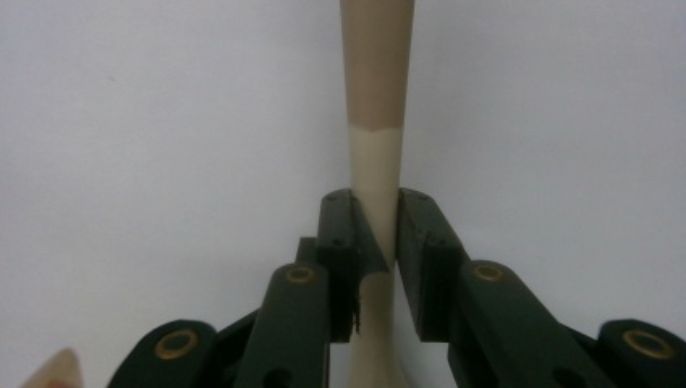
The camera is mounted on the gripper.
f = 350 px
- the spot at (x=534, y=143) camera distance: 132 mm
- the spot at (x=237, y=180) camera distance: 148 mm
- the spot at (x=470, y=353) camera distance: 67 mm
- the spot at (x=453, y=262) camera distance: 75 mm
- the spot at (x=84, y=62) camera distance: 162 mm
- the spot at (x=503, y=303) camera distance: 62 mm
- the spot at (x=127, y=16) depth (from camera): 161 mm
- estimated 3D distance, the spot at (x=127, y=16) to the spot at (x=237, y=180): 95 mm
